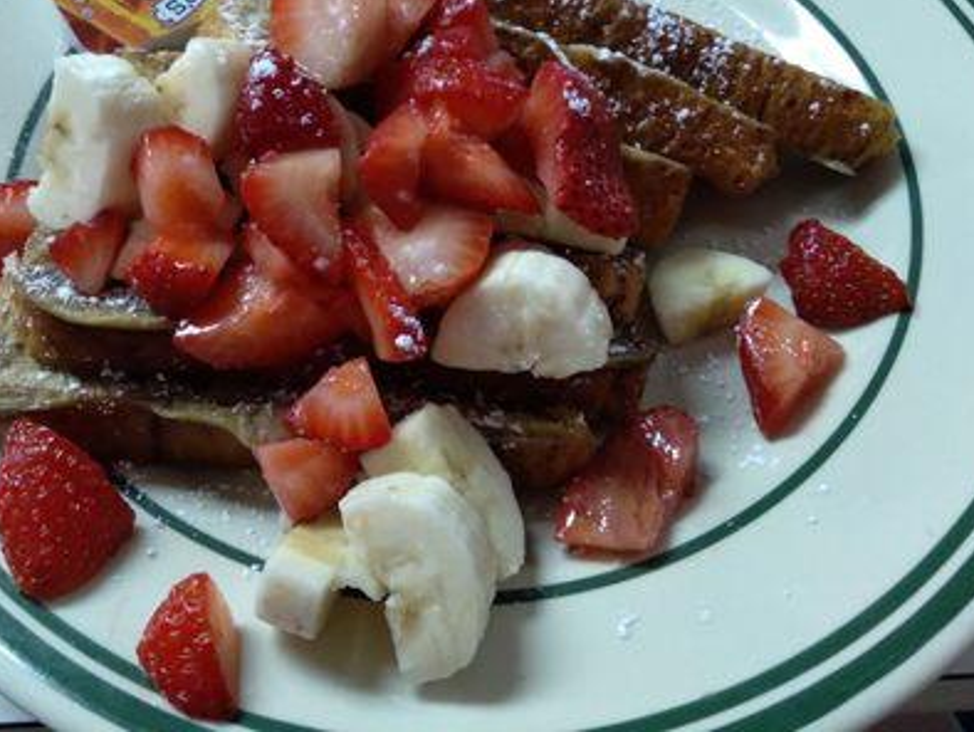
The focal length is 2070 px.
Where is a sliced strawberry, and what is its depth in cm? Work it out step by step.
Location: (579, 149)
Edge pixels: (545, 63), (611, 236)
Apparent size = sqrt((611 - 545)^2 + (236 - 63)^2) = 185 px
Actual size ≈ 3.2 cm
Distance from the camera = focal length * actual size / apparent size = 2070 * 3.2 / 185 = 35.8 cm
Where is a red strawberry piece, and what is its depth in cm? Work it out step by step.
Location: (55, 513)
Edge pixels: (30, 421), (75, 589)
Apparent size = sqrt((75 - 30)^2 + (589 - 421)^2) = 174 px
Actual size ≈ 2.8 cm
Distance from the camera = focal length * actual size / apparent size = 2070 * 2.8 / 174 = 33.3 cm
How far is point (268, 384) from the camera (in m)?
0.354
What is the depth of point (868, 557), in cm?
33.0
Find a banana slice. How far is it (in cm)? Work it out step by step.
Location: (423, 567)
Edge pixels: (394, 476), (458, 668)
Apparent size = sqrt((458 - 394)^2 + (668 - 476)^2) = 202 px
Actual size ≈ 3.1 cm
Distance from the camera = focal length * actual size / apparent size = 2070 * 3.1 / 202 = 31.8 cm
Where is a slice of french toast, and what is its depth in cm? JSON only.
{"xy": [678, 50], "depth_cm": 39.4}
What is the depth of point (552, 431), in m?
0.346
